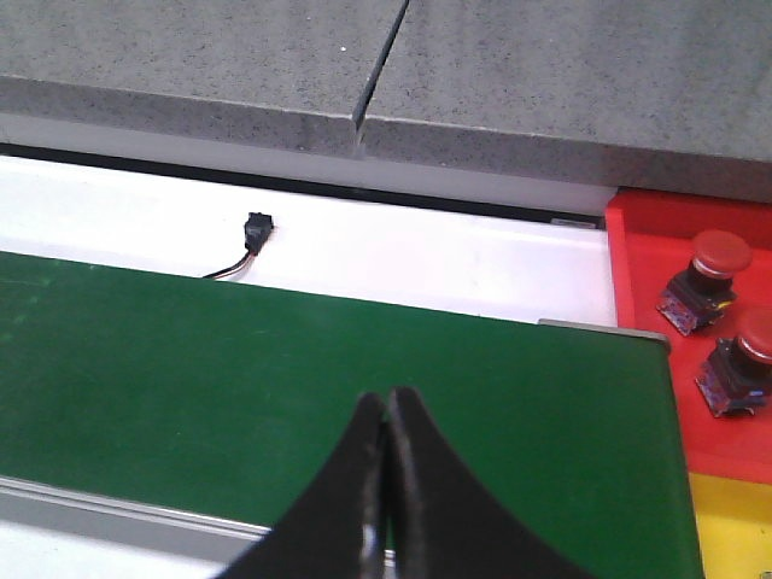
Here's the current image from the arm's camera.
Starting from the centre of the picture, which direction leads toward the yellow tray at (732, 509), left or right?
right

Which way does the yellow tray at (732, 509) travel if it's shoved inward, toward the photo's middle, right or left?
left

